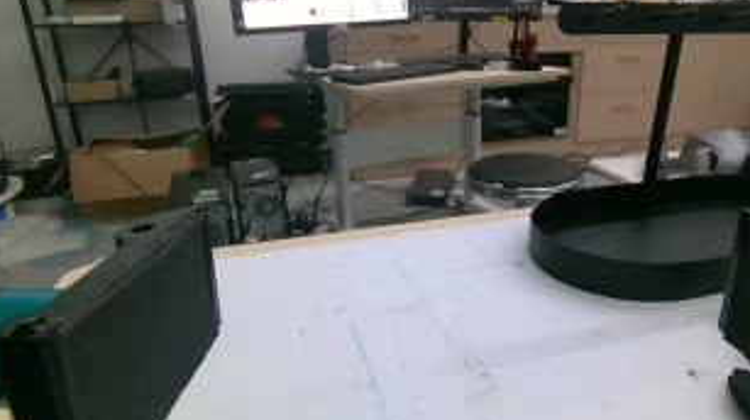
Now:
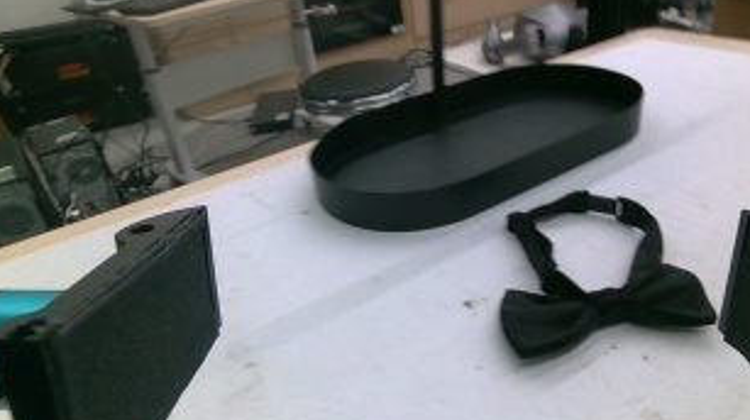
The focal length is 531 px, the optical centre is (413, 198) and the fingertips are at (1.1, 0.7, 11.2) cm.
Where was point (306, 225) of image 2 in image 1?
[521, 275]
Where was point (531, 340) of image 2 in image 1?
out of view
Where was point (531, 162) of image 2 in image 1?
[748, 262]
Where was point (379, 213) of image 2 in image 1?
[595, 276]
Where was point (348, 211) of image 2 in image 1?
[563, 269]
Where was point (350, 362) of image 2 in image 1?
[578, 395]
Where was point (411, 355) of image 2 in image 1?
[638, 403]
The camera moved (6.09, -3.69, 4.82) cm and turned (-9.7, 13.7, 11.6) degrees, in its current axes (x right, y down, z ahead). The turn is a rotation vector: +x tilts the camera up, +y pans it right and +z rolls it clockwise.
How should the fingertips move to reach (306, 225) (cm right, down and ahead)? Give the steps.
In image 1: (521, 275)
Lens distortion: small
With the camera's turn undone = (521, 275) rotated by (9.7, -13.7, -11.6) degrees = (397, 174)
Disparity in x = 397 − 306 = 91 px
Pixels from centre = 397 − 413 = -16 px
Depth = (focal length × move right − pixels from centre × move ahead) / disparity = (531 × 6.09 − (-16) × 4.82) / 91 = (3233.79 − (-77.12)) / 91 = 3310.91 / 91 = 36.4 cm
Right of the camera = (x − centre x) × depth / focal length = (306 − 413) × 36.4 / 531 = -7.3 cm
Down from the camera = (y − centre y) × depth / focal length = (225 − 198) × 36.4 / 531 = 1.9 cm
From the fingertips = (right, down, depth) − fingertips = (-7.3, 1.9, 36.4) − (1.1, 0.7, 11.2) = (-8.4, 1.2, 25.2) cm
If I closed now, would that point be between the fingertips? no
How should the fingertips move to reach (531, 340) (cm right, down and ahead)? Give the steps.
In image 1: out of view, so can't triangulate
Depth by eye ≈ 23.7 cm
Right of the camera = (x − centre x) × depth / focal length = (531 − 413) × 23.7 / 531 = 5.3 cm
Down from the camera = (y − centre y) × depth / focal length = (340 − 198) × 23.7 / 531 = 6.3 cm
From the fingertips = (right, down, depth) − fingertips = (5.3, 6.3, 23.7) − (1.1, 0.7, 11.2) = (4.2, 5.6, 12.5) cm
If I closed now, would that point be between the fingertips? no
